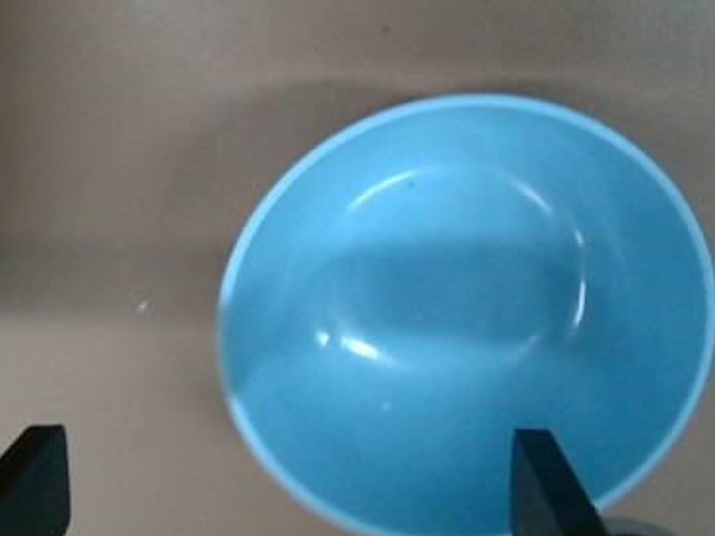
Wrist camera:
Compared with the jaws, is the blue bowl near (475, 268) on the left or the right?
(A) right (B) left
(A) right
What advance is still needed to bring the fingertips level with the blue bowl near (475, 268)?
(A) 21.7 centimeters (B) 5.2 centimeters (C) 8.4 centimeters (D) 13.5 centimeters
(C) 8.4 centimeters
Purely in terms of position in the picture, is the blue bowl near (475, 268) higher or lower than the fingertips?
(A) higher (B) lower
(A) higher
